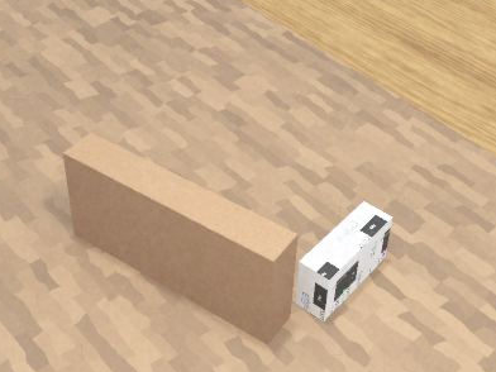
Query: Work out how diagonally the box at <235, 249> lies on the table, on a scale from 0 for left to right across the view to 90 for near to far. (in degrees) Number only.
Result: 34
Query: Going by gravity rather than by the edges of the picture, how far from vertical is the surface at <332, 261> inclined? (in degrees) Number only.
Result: 90
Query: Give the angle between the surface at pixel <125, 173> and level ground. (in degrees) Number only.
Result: 0
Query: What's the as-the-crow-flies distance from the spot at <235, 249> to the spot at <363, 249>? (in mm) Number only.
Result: 140
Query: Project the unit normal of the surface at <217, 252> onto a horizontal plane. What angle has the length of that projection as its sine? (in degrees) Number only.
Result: 90
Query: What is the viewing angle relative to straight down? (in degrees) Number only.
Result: 48
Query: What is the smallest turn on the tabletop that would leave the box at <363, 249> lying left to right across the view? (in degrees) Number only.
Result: 50
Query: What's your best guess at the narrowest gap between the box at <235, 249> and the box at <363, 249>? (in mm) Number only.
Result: 16
